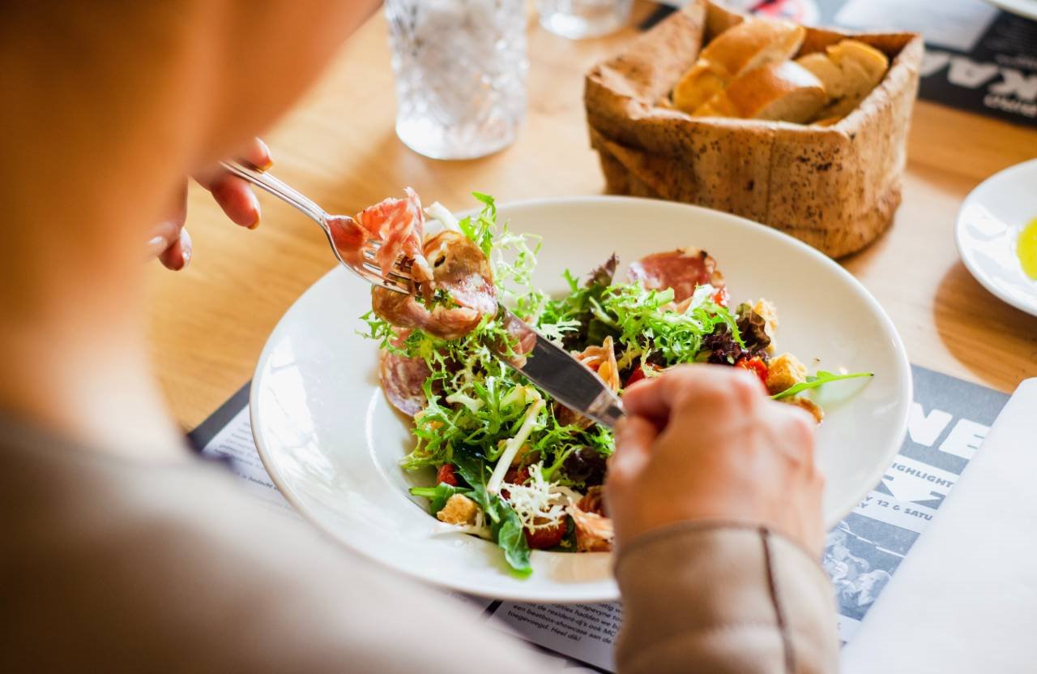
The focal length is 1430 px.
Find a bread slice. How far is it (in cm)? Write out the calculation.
Position in the image: (770, 96)
Edge pixels: (695, 110), (823, 88)
Size in pixels = √((823 - 695)² + (110 - 88)²) = 130 px
True size ≈ 6.7 cm
Depth = focal length · true size / size in pixels = 1430 · 6.7 / 130 = 73.7 cm
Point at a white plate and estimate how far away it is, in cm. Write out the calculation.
Position in the image: (365, 435)
Edge pixels: (262, 456), (889, 321)
Size in pixels = √((889 - 262)² + (456 - 321)²) = 641 px
True size ≈ 27.6 cm
Depth = focal length · true size / size in pixels = 1430 · 27.6 / 641 = 61.6 cm
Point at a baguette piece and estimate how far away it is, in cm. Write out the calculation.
Position in the image: (736, 58)
Edge pixels: (673, 96), (795, 24)
Size in pixels = √((795 - 673)² + (96 - 24)²) = 142 px
True size ≈ 7.5 cm
Depth = focal length · true size / size in pixels = 1430 · 7.5 / 142 = 75.5 cm
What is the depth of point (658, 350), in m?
0.636
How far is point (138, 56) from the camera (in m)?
0.353
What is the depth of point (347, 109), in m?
0.916
